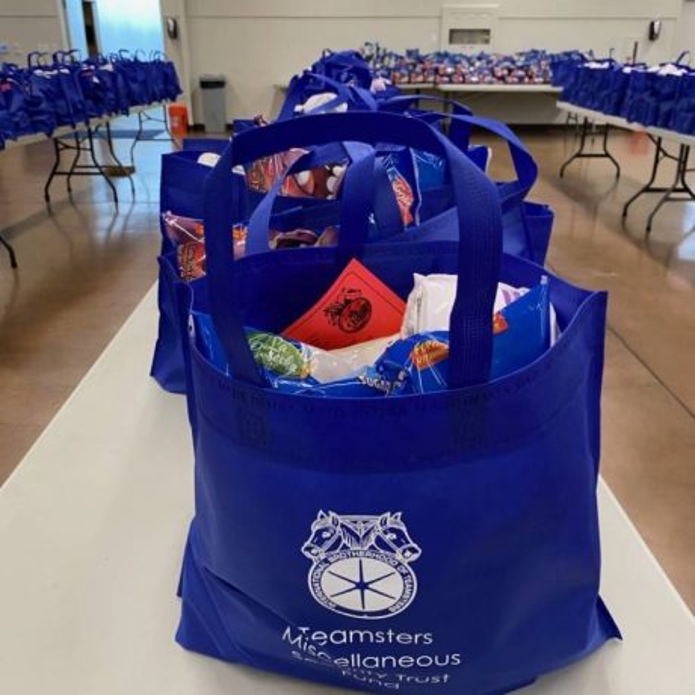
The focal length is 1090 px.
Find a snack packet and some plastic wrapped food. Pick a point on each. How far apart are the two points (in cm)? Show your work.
Snack packet: pixel (293, 358), depth ≈ 94.2 cm
Plastic wrapped food: pixel (434, 349), depth ≈ 86.0 cm
Difference in the image plane ≈ 11.6 cm
Depth difference = 94.2 - 86.0 = 8.2 cm
Straight-line distance = √(difference in the image plane² + depth difference²) = √(11.6² + 8.2²) = 14.2 cm
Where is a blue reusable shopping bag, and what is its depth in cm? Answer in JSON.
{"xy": [189, 206], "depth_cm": 144.4}
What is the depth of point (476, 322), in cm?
79.3
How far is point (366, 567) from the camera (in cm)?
82.0
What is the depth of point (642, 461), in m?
2.073
